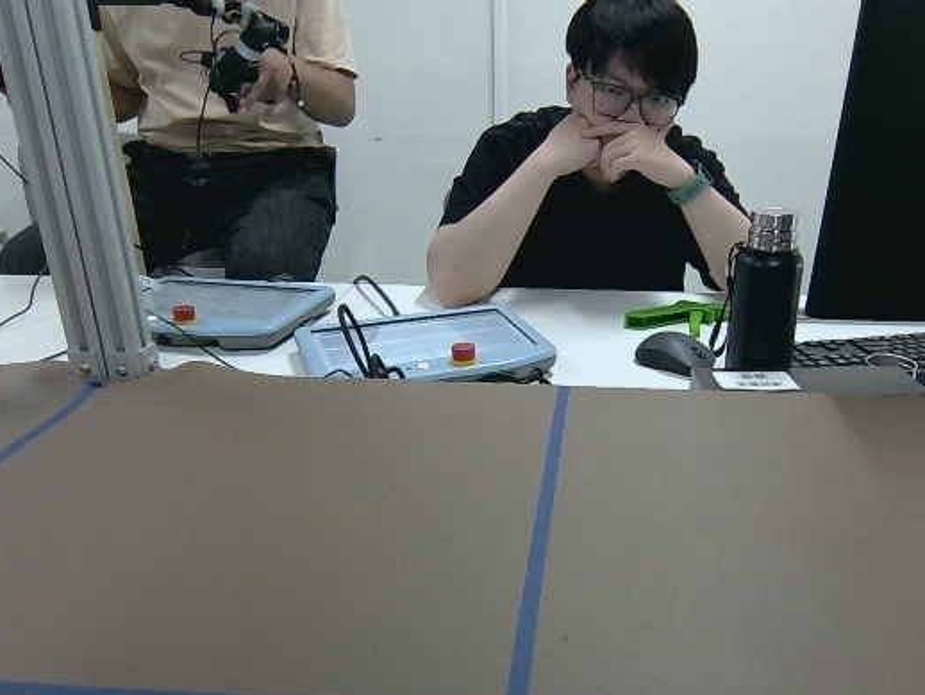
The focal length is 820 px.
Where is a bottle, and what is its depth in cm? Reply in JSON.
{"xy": [765, 272], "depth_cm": 84.2}
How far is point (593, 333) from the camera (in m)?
1.184
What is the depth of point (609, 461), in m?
0.603
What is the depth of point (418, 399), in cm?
70.0
